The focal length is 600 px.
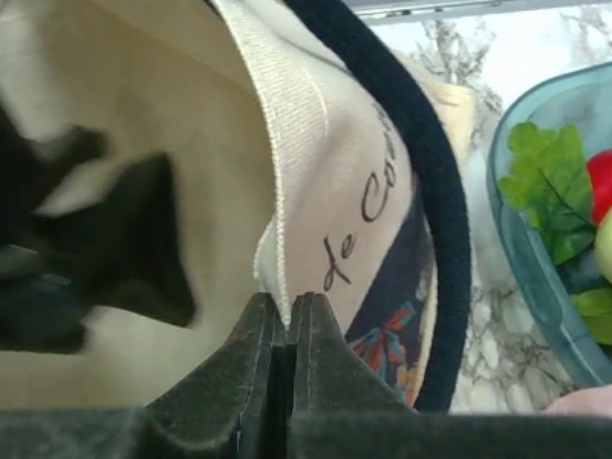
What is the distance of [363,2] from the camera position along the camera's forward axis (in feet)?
2.02

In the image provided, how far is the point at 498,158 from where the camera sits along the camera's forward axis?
1.240 ft

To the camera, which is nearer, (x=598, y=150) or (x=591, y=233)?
(x=591, y=233)

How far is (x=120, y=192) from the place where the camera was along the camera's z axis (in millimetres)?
199

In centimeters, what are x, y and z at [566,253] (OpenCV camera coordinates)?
(16.5, 1.5, 37.6)

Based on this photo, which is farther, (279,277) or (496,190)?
(496,190)

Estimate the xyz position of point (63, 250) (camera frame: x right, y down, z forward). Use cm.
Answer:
(-6.6, 0.6, 16.4)

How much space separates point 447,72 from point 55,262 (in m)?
0.44

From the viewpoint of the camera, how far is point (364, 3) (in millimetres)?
615

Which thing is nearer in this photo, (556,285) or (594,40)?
(556,285)

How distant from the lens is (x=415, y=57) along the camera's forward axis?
53.6 centimetres

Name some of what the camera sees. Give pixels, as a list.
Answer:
- navy strap (436, 182)

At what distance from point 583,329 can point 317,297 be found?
0.799 ft

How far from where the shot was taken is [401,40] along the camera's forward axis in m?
0.55

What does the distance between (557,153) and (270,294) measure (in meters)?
0.28

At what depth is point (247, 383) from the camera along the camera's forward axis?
89 mm

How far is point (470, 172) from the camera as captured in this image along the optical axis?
1.561 feet

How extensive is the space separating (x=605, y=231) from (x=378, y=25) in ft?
1.00
